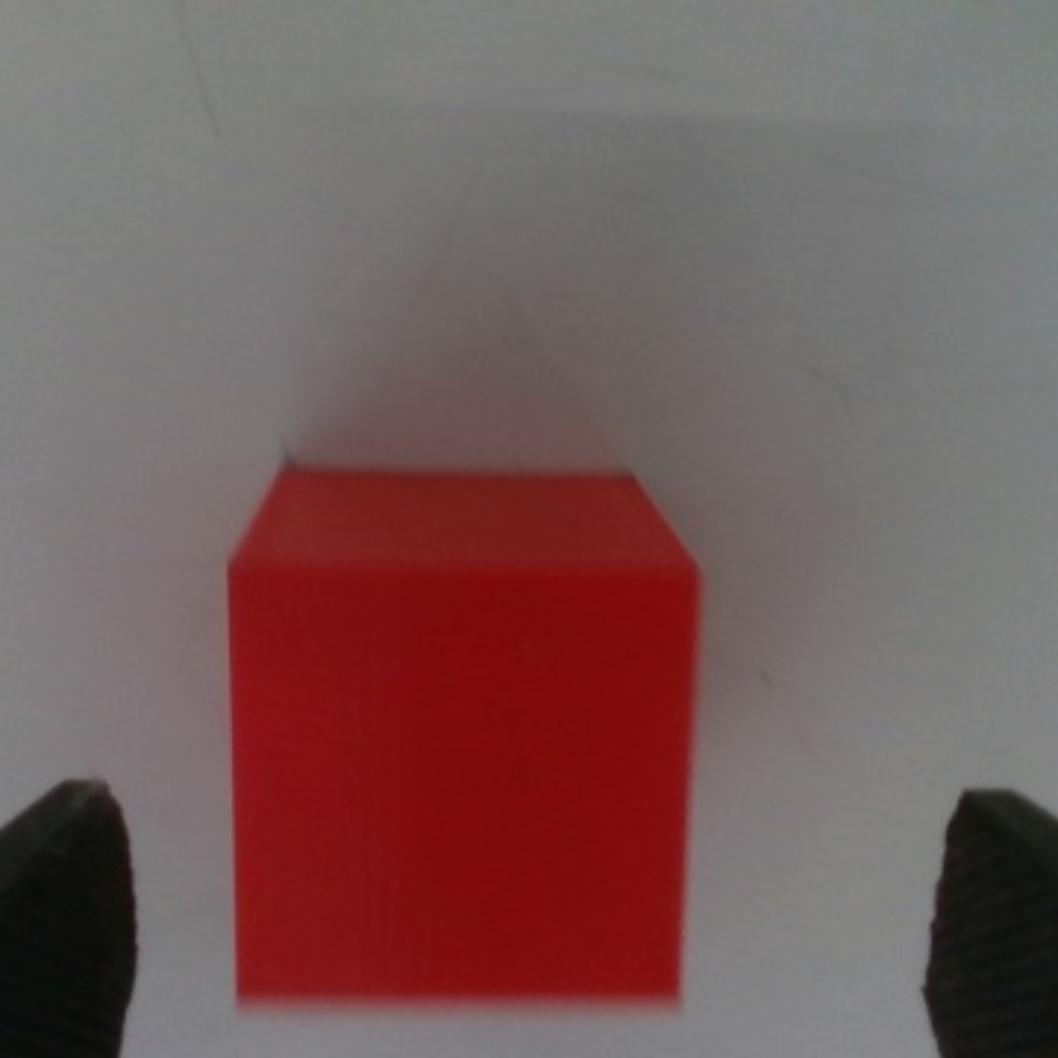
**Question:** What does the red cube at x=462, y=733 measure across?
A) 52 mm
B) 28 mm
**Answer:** A

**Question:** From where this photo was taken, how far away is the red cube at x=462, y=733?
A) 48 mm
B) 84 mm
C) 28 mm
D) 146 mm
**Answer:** D

